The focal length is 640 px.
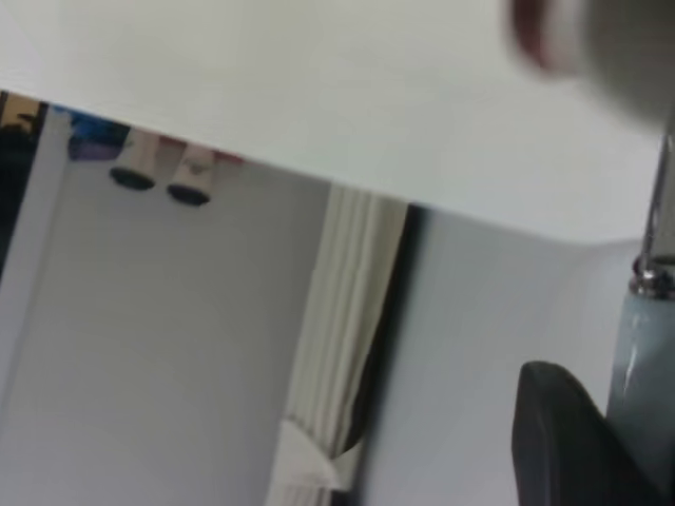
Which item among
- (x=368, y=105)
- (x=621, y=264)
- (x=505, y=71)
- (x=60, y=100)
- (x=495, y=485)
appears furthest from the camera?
(x=495, y=485)

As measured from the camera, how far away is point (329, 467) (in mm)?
1074

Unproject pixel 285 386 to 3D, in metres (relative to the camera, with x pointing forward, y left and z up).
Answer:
(1.286, 0.118, -0.251)

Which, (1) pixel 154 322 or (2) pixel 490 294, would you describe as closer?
(2) pixel 490 294

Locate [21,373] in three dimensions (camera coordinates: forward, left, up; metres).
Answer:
(1.214, 0.600, -0.211)

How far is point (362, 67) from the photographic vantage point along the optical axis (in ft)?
1.11

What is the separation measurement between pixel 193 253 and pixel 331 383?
0.40 metres

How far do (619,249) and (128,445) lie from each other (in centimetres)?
100.3

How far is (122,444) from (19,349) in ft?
0.86

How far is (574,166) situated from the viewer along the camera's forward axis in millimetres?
409

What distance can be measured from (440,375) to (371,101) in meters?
0.55

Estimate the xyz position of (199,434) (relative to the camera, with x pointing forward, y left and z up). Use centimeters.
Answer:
(125.2, 27.9, -33.7)

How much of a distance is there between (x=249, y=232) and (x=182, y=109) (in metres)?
0.87

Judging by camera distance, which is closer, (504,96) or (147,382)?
(504,96)

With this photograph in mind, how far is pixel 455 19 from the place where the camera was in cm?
28.3

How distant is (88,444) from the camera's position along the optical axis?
1.22m

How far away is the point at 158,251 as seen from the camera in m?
1.27

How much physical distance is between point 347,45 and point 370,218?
745 mm

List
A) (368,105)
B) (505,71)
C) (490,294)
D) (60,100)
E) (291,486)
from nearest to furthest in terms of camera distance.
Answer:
(505,71)
(368,105)
(60,100)
(490,294)
(291,486)

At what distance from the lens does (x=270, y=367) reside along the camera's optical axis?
4.211ft

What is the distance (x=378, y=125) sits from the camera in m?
0.40

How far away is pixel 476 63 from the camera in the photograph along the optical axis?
316 mm

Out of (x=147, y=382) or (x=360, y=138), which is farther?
(x=147, y=382)
